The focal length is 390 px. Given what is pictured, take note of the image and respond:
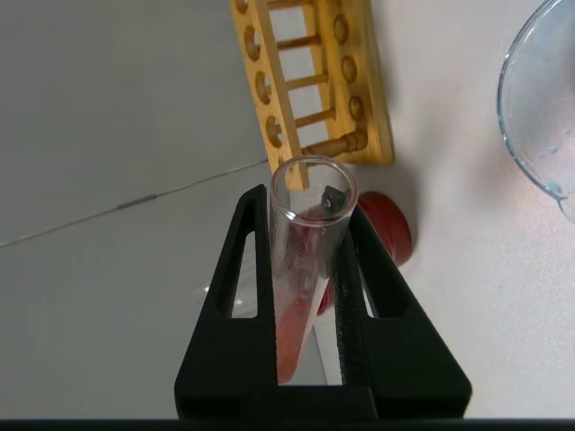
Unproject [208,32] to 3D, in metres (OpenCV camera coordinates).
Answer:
(-0.090, -0.207, 0.428)

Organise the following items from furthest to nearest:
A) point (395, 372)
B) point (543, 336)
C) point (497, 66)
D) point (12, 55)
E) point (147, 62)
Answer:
point (147, 62), point (12, 55), point (543, 336), point (497, 66), point (395, 372)

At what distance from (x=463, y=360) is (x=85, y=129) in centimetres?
40.9

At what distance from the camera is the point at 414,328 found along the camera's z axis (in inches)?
3.11

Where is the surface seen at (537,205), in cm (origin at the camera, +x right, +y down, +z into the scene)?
(13.5, -0.6, 21.7)

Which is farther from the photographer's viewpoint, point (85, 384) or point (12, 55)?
point (85, 384)

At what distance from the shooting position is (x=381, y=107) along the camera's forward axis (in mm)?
286

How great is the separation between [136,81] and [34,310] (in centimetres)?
26.6

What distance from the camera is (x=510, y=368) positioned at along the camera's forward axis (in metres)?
0.273

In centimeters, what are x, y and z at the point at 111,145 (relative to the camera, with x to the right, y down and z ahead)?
(-18.8, -7.4, 40.0)

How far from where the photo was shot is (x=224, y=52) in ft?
1.447

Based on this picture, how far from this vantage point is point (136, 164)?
415 millimetres

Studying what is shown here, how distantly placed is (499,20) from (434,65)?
4.6cm

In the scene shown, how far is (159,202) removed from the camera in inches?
17.09

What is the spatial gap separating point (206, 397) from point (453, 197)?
23.9 cm

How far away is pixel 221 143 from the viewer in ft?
1.500

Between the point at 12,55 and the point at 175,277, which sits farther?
the point at 175,277

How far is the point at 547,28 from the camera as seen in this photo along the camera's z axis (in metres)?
0.182

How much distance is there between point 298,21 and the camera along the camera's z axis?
0.344 meters

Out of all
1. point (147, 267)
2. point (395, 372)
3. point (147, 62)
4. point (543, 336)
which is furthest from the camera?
point (147, 267)

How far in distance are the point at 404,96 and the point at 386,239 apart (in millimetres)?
104

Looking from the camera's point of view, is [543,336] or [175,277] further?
[175,277]

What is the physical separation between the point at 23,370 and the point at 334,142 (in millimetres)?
399
